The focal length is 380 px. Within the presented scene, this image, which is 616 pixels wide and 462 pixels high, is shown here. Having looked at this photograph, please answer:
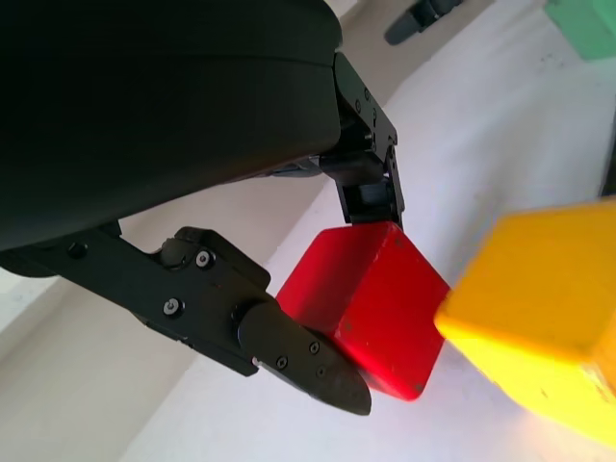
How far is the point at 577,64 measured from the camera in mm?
261

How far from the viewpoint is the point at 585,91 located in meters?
0.232

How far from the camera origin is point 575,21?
0.234 meters

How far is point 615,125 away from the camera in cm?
19.0

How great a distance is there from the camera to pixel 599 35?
8.92 inches

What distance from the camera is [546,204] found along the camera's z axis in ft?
0.623
